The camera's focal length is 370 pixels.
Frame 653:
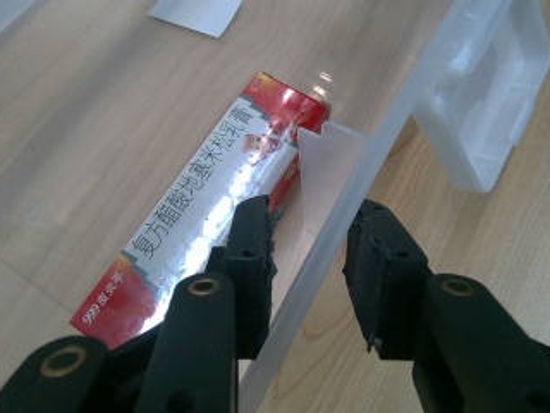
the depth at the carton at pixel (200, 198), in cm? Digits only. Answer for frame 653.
15.6
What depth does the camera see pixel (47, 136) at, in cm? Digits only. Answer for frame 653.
20.8
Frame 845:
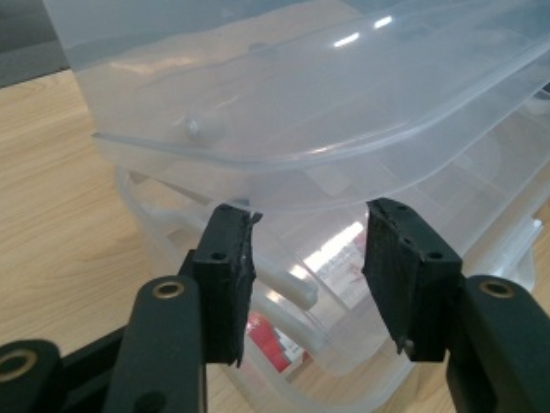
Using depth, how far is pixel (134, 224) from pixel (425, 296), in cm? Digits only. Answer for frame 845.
27.4
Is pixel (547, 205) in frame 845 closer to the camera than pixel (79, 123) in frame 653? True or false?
False
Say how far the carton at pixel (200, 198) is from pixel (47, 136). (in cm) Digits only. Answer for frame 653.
11.7
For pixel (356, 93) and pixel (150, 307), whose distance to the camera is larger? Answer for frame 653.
pixel (356, 93)
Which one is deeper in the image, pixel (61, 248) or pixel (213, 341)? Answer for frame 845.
pixel (61, 248)
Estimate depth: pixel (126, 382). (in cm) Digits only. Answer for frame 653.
6.2
